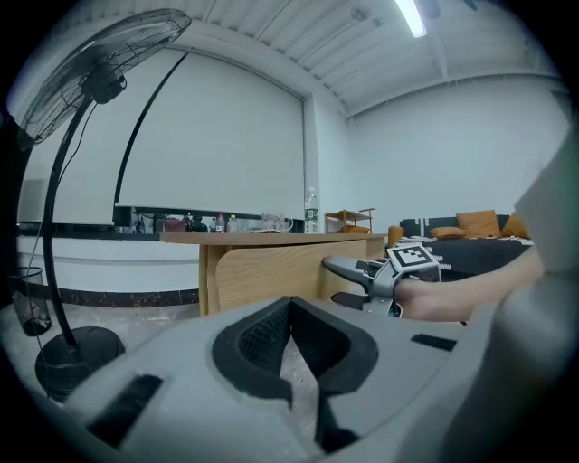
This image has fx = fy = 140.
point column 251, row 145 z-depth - 1.20 meters
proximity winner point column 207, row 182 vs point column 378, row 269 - Point column 378, row 269
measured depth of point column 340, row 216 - 1.52 meters
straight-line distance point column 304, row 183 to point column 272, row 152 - 0.54 meters
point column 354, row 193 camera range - 2.07 meters
